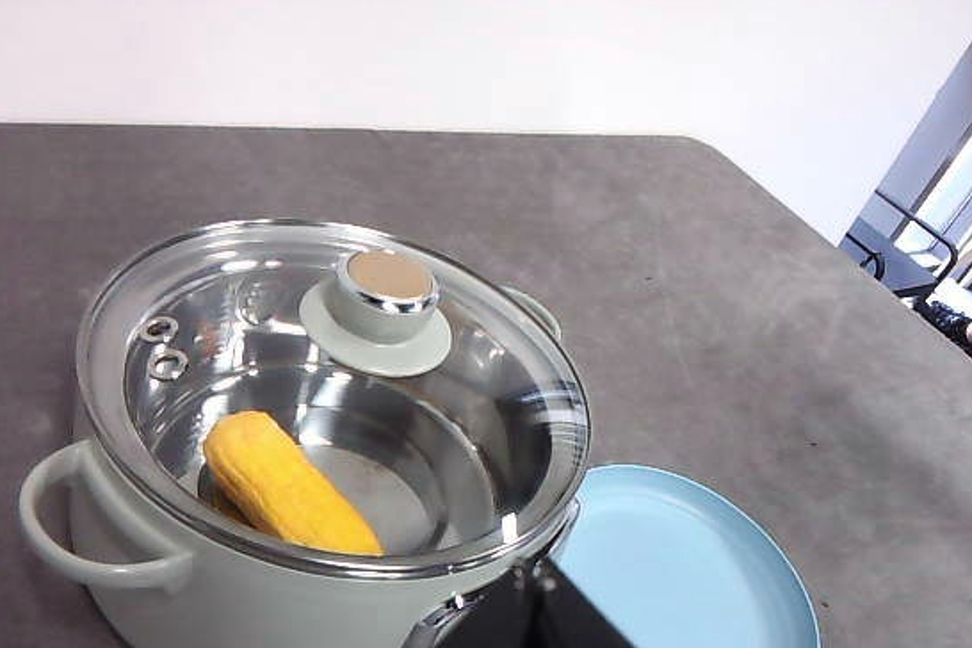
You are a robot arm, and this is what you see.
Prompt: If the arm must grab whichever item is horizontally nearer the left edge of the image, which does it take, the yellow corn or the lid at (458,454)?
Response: the yellow corn

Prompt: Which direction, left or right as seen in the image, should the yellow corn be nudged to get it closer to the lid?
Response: right

